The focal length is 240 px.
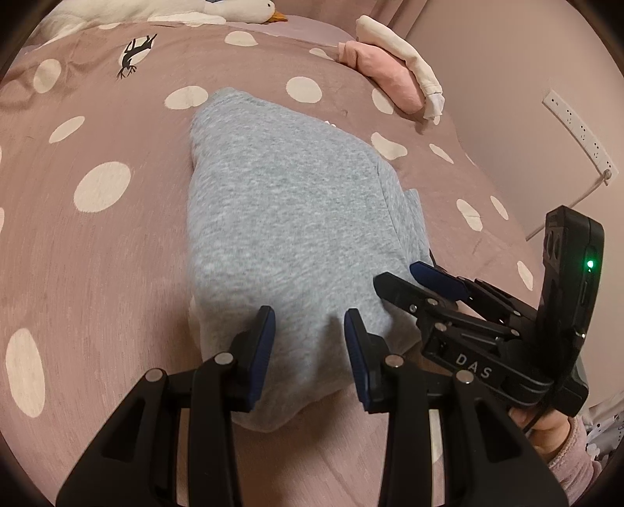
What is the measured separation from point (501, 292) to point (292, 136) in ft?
0.75

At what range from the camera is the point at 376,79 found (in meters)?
0.41

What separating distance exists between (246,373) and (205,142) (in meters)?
0.16

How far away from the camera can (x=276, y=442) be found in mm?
112

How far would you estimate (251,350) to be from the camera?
78 mm

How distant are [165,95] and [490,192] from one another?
2.328 feet

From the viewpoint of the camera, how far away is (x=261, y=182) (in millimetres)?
140

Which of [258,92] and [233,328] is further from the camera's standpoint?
[258,92]

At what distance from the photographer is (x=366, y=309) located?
0.493ft

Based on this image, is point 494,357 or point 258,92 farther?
point 258,92

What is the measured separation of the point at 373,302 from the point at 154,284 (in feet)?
0.50

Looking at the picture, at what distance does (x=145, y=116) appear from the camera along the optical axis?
0.718ft

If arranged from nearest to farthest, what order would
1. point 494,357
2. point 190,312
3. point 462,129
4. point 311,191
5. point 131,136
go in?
point 494,357
point 190,312
point 311,191
point 131,136
point 462,129

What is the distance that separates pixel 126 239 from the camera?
5.63 inches

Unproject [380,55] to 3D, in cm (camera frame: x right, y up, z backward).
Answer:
(14.1, 41.7, -35.7)

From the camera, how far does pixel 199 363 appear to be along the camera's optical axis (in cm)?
12.3

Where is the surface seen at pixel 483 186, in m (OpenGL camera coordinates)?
(0.422, 0.169, -0.467)

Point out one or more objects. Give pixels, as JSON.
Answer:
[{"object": "dotted mauve plush blanket", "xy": [98, 273]}]
